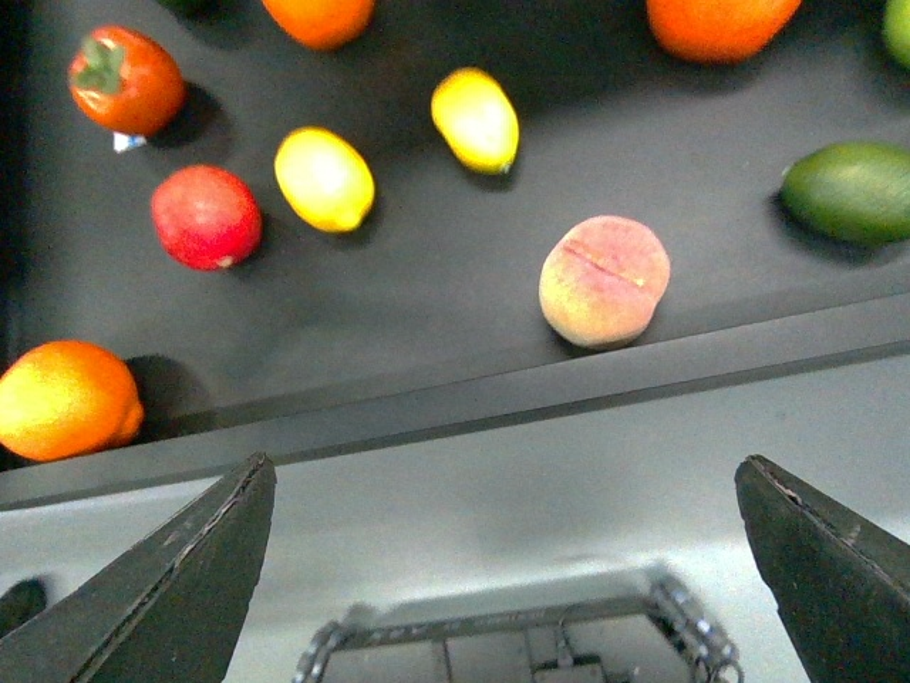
Is the orange seen at [64, 399] on the right-hand or left-hand side of the lemon in this picture?
A) right B) left
Answer: B)
Pick right or left: where is the orange seen at [64, 399] relative to the red fruit seen at [206, 216] in the photo?
A) left B) right
Answer: A)
So if the lemon seen at [477, 121] were to go to where the peach seen at [605, 281] is, what's that move in the camera's left/right, up/down and forward/back?
A) 7 cm left, then 12 cm up, then 6 cm back B) 7 cm right, then 12 cm up, then 6 cm back C) 7 cm right, then 12 cm down, then 6 cm back D) 7 cm left, then 12 cm down, then 6 cm back
Answer: C)
